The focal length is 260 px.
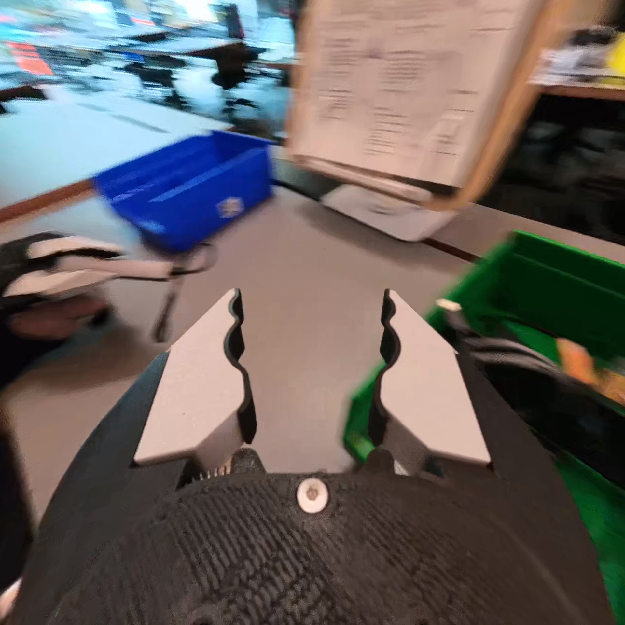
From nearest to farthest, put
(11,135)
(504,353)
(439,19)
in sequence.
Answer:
(504,353) < (439,19) < (11,135)

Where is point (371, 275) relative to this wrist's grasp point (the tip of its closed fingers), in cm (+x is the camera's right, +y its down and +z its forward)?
(9.3, -4.4, 25.9)

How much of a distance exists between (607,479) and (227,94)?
14.574 feet

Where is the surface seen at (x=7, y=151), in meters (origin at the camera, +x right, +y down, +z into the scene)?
(-1.018, -0.538, 0.876)

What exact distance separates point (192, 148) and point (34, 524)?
0.67 metres

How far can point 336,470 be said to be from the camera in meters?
0.25

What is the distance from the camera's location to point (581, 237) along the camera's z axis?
0.43 metres

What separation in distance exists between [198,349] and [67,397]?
1.142 feet

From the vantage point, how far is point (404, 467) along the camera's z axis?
7.0cm

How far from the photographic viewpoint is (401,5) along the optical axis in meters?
0.33

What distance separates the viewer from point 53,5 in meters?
3.93

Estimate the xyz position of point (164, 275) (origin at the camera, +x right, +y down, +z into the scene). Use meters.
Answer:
(-0.153, -0.038, 0.272)

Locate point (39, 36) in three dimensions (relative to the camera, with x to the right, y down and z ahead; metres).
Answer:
(-4.086, -4.135, 3.926)

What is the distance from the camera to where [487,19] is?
0.28m

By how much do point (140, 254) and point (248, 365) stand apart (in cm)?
33.9

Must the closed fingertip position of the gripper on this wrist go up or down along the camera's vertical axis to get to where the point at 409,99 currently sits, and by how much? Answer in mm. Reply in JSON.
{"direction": "up", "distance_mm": 267}

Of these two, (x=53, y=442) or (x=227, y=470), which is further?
(x=53, y=442)

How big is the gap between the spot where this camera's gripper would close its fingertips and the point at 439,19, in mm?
395

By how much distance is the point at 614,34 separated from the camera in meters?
1.11

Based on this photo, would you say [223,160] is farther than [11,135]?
No

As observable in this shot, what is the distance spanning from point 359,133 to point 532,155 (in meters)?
2.61

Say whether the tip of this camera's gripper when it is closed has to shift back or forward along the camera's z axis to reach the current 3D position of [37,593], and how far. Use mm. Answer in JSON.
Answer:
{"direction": "back", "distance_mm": 111}

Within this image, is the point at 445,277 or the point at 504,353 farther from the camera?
the point at 445,277

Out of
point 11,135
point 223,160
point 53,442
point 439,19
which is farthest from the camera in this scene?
point 11,135

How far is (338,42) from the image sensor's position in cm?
38.2

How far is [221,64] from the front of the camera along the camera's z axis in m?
2.93

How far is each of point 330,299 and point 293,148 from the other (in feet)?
0.96
